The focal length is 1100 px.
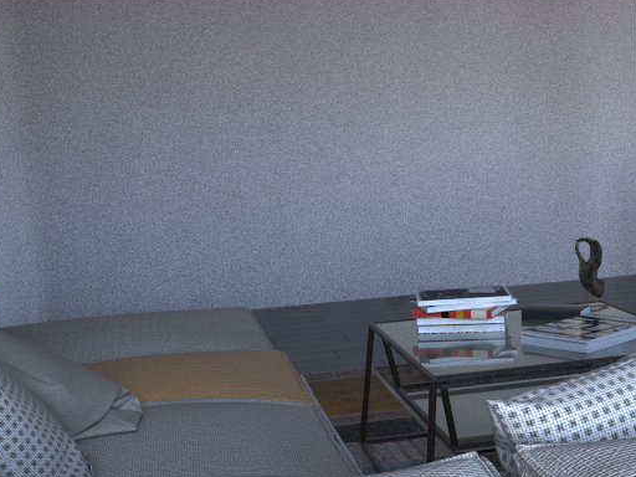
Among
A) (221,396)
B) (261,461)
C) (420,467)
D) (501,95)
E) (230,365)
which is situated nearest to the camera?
(420,467)

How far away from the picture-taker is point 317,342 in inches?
201

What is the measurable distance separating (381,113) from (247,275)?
1.15 meters

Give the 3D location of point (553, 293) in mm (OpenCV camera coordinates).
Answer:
(1296, 301, 5983)

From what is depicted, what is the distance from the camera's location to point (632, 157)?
6.38m

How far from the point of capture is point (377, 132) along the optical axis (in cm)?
615

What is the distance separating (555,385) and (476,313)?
5.70ft

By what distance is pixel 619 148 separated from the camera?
20.9 ft

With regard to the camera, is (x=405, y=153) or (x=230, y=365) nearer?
(x=230, y=365)

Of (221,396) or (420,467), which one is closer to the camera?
(420,467)

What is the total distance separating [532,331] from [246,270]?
3.40 meters

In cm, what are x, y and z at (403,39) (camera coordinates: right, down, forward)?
(47, -109, 612)

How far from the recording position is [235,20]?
5.98 m

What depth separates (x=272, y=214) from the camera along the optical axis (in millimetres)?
6111

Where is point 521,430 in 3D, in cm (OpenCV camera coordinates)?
(23, 22, 124)

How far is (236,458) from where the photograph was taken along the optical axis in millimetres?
2038

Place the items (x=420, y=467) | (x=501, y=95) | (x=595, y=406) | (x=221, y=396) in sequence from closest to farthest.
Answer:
(x=420, y=467) < (x=595, y=406) < (x=221, y=396) < (x=501, y=95)

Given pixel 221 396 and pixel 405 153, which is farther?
pixel 405 153

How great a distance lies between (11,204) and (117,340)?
274cm

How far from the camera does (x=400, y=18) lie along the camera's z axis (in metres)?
6.11

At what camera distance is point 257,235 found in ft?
20.0

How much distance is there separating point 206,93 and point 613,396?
16.1ft

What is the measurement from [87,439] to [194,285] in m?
3.88
